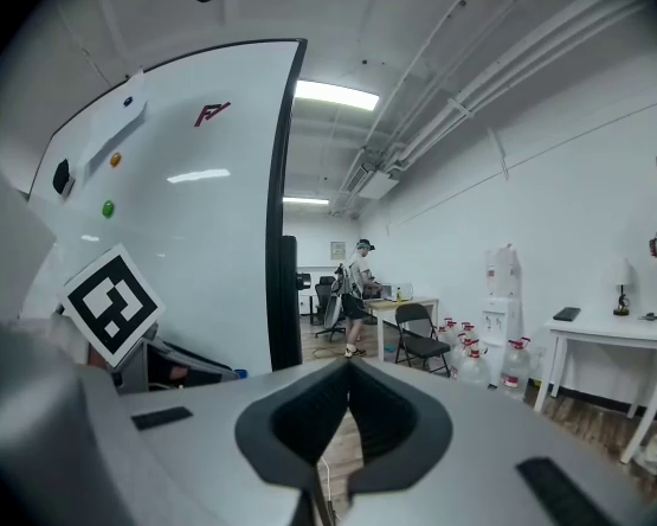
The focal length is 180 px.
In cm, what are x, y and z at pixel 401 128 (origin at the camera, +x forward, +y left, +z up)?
(229.4, -110.0, 213.6)

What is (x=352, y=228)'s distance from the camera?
5500 mm

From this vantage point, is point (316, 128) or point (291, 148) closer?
point (316, 128)

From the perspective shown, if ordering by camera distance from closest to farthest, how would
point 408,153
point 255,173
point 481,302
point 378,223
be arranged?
point 255,173 → point 481,302 → point 408,153 → point 378,223

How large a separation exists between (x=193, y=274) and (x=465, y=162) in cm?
294.2

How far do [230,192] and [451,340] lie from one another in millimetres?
2204

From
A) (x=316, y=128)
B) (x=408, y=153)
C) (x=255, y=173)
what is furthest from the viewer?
(x=316, y=128)

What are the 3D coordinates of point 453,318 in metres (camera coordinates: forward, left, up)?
(2.013, -1.684, -0.748)

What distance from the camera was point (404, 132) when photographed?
2.285 m

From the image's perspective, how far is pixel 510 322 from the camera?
1108mm

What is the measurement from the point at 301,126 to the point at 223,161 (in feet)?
10.054

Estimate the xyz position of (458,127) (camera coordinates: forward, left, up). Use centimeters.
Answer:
(184.4, -183.6, 202.0)

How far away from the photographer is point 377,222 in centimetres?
456.2

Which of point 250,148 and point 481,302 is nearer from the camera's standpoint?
point 250,148

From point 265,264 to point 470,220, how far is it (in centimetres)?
253.1

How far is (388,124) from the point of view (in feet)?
7.872

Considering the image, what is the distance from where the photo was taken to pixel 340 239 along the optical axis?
5.410 m

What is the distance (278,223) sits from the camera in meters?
0.242

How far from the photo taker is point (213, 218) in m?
0.236

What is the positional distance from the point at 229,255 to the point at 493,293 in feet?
6.942

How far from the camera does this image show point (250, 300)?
0.230m

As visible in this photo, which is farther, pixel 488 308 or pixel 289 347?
pixel 488 308

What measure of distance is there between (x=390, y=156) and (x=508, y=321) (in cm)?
292.1
